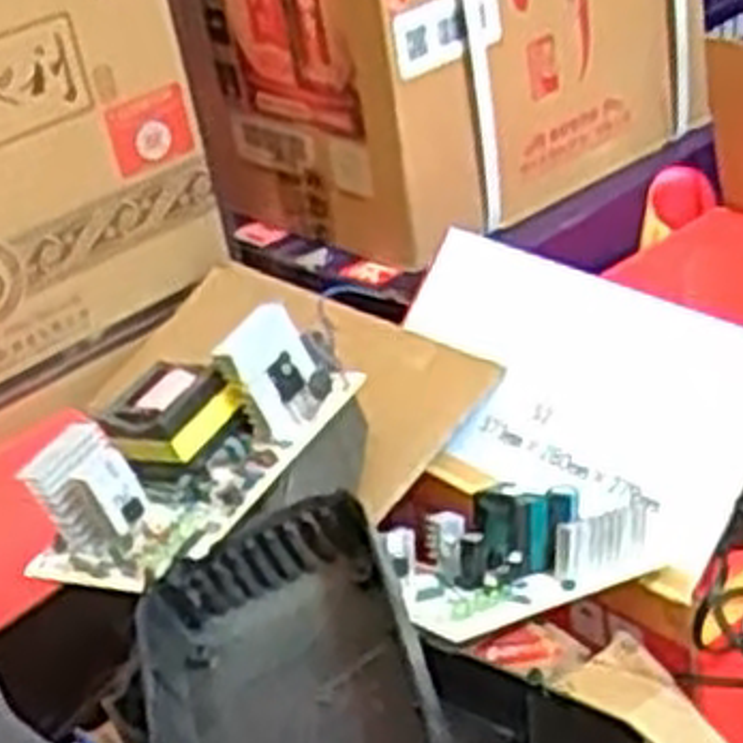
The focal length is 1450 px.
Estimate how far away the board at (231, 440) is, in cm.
70.9
